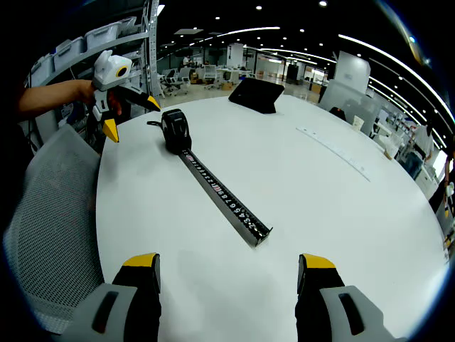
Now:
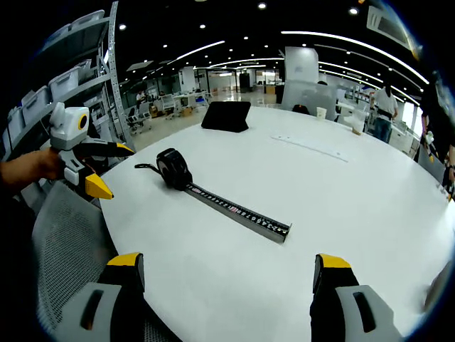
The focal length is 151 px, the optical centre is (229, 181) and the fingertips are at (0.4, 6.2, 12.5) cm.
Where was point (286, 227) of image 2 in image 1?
[265, 230]
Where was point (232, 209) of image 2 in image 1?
[215, 187]
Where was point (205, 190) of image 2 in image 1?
[198, 160]
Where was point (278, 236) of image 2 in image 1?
[251, 236]
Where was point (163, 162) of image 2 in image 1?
[164, 121]
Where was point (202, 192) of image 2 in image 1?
[194, 160]
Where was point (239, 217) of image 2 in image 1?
[219, 199]
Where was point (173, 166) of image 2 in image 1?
[173, 127]
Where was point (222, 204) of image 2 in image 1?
[207, 178]
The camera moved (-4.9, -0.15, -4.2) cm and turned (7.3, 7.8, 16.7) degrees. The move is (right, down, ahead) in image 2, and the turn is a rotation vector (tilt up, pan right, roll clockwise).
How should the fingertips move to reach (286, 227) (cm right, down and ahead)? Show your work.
Same point in image 1: (265, 230)
Lens distortion: too large to triangulate
Depth by eye ~ 21.4 cm
Right of the camera ~ 8.8 cm
Down from the camera ~ 7.2 cm
From the fingertips = (right, down, depth) - fingertips = (8.8, 7.2, 21.4) - (0.4, 6.2, 12.5) = (8.4, 1.0, 8.9) cm
Between the fingers? no
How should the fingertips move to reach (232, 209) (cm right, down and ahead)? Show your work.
Same point in image 1: (215, 187)
Lens distortion: small
Corrected for the turn = (215, 187) rotated by (-7.3, -7.8, -16.7) degrees = (199, 214)
Disparity in x = 199 - 232 = -33 px
Pixels from centre = 199 - 229 = -30 px
Depth = (focal length * move right - pixels from centre * move ahead) / disparity = (151 * (-4.9) - (-30) * (-4.2)) / (-33) = (-739.9 - 126) / (-33) = -865.9 / (-33) = 26.2 cm
Right of the camera = (x - centre x) * depth / focal length = (232 - 229) * 26.2 / 151 = 0.5 cm
Down from the camera = (y - centre y) * depth / focal length = (209 - 181) * 26.2 / 151 = 4.9 cm
From the fingertips = (right, down, depth) - fingertips = (0.5, 4.9, 26.2) - (0.4, 6.2, 12.5) = (0.1, -1.3, 13.7) cm
Between the fingers? no
